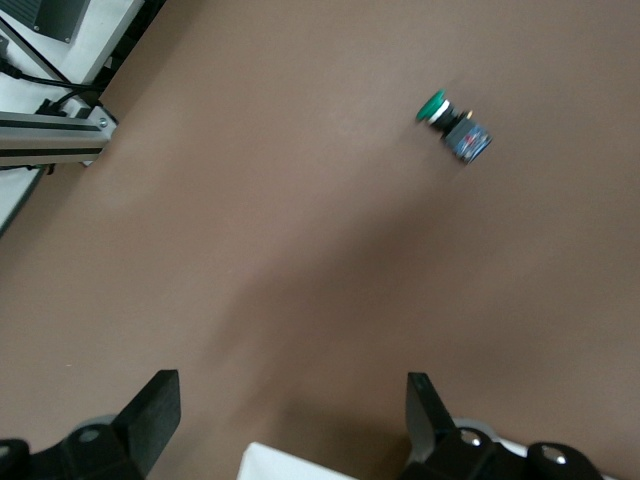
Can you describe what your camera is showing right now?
A small push-button switch lies on a plain brown surface, with black gripper fingers at the bottom edge and part of a metal frame with cables at the top left.
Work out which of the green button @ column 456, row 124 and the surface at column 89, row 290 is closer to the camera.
the green button @ column 456, row 124
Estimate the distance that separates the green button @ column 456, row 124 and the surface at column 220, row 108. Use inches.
about 10.9 inches
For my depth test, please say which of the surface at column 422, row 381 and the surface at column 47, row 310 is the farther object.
the surface at column 47, row 310
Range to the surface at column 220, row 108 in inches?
about 18.5 inches
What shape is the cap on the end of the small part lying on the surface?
Round, like a disc
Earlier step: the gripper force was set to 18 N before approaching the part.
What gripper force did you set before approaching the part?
I set the gripper force to 18 N.
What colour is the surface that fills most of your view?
Brownish tan
